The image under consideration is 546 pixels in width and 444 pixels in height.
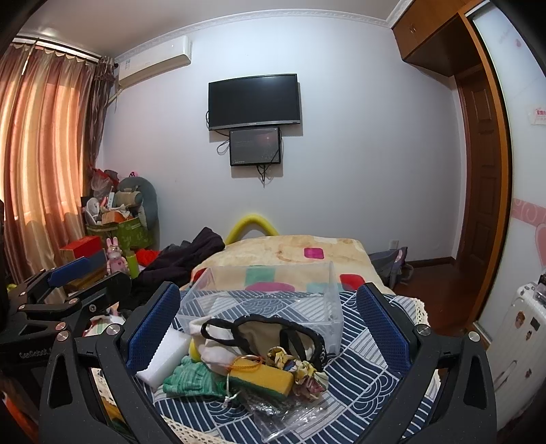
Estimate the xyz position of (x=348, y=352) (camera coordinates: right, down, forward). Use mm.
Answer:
(122, 187, 258)

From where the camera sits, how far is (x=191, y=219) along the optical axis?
1.811m

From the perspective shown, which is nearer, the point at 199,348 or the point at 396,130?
the point at 199,348

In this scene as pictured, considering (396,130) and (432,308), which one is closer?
(432,308)

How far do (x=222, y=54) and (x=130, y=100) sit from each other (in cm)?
105.4

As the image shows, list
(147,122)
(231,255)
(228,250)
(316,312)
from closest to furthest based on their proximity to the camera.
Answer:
1. (316,312)
2. (231,255)
3. (228,250)
4. (147,122)

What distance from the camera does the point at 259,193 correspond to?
1697 millimetres

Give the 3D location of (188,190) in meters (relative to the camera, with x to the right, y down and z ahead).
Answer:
(-0.686, -0.320, 1.744)

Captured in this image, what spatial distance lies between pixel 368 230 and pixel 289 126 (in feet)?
3.576

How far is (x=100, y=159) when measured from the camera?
173.1 cm

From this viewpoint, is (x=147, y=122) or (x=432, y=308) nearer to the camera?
(x=432, y=308)

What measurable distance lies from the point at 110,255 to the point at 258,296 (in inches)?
40.35

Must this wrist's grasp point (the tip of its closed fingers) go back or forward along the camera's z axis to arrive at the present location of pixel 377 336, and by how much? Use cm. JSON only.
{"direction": "back", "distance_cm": 4.4}

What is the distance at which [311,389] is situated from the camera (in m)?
0.179

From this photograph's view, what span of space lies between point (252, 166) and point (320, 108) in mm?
738

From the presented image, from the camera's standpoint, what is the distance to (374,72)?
130.7 centimetres

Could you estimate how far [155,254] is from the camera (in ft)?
3.819

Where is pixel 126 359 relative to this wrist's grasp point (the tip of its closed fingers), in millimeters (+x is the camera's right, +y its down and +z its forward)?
(-57, 16, -71)

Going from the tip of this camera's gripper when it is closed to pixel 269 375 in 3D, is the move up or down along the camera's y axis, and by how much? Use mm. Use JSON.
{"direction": "down", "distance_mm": 121}

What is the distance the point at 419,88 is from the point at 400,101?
336mm

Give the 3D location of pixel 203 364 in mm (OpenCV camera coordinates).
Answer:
(-90, 196, 247)

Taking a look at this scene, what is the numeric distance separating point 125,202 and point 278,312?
1.800m

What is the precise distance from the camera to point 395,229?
165.5cm

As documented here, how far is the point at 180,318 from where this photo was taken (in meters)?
0.289

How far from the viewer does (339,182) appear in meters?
1.607

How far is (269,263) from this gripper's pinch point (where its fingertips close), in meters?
0.647

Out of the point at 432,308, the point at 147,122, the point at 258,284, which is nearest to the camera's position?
the point at 258,284
